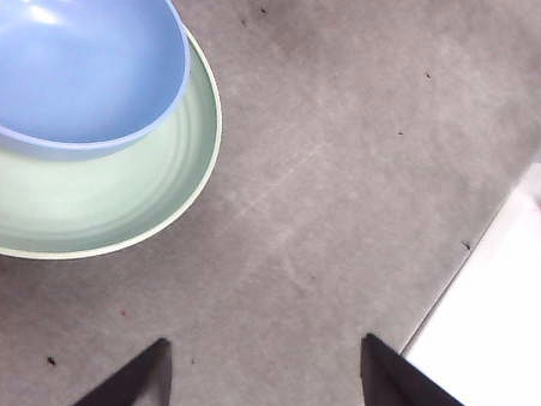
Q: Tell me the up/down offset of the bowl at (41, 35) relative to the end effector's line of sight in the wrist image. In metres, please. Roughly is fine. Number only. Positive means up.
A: 0.06
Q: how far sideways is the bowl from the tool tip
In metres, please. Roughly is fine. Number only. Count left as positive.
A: 0.13
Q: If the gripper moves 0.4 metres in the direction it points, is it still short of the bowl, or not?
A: no
